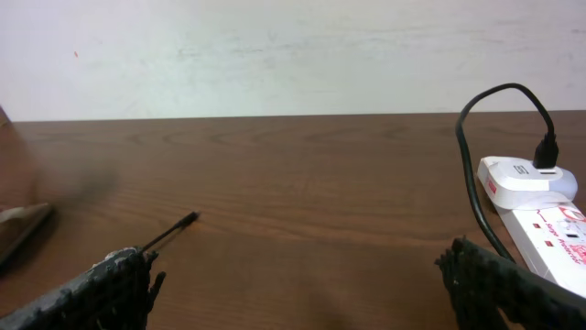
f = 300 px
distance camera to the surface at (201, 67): 61.7 centimetres.
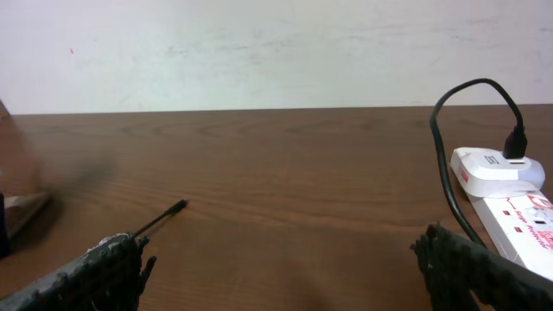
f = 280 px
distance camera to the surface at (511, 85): 51.1 centimetres.
